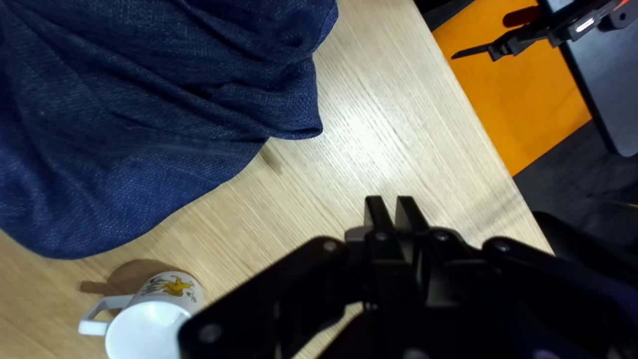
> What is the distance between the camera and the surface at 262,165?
about 17.8 in
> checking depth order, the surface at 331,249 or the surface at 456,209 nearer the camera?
the surface at 331,249
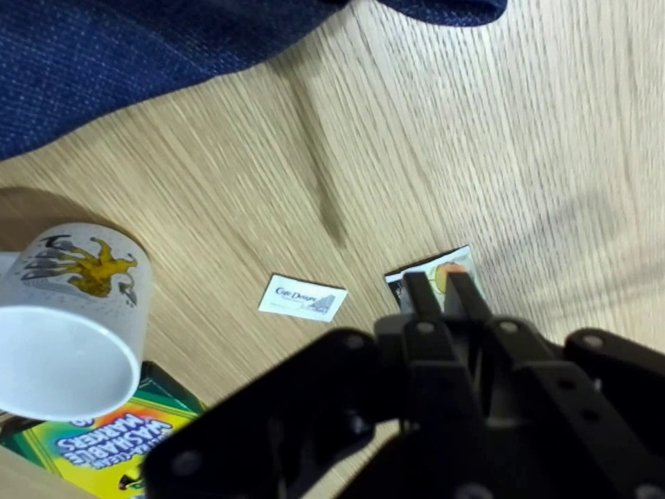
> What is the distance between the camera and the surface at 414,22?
about 10.5 in
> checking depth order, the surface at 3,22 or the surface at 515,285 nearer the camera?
the surface at 3,22
